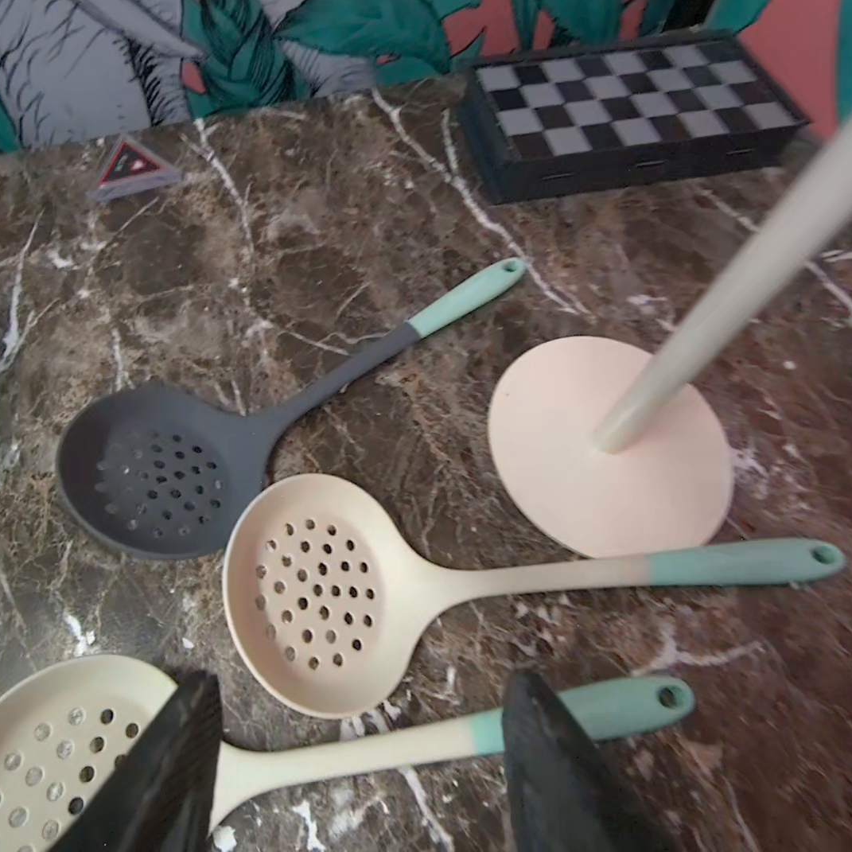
Q: What is the distance between the camera and the folded chessboard box?
A: The depth is 41.6 centimetres.
Q: Estimate the physical length of the folded chessboard box from the picture.
A: around 25.6 centimetres
Q: Let me know the depth of the small triangular marker.
A: Somewhere near 42.9 centimetres.
